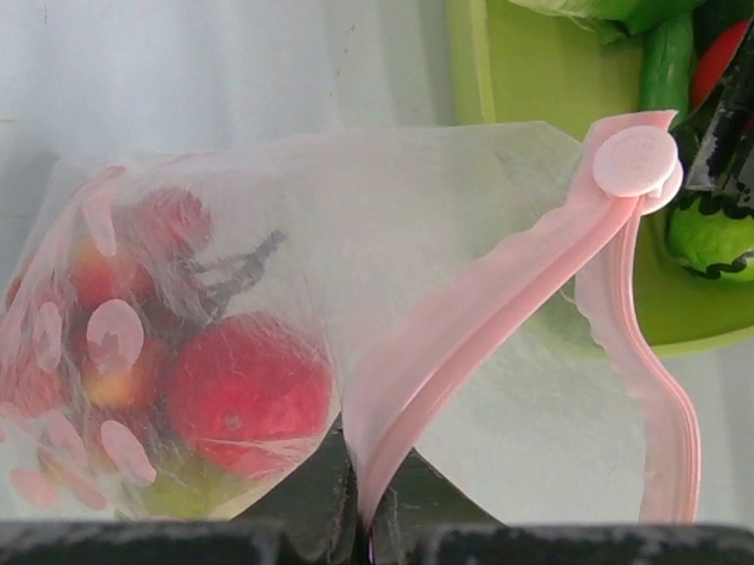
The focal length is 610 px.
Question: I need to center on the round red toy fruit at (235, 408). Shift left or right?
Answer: Left

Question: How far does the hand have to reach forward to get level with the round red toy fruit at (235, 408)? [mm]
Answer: ~73 mm

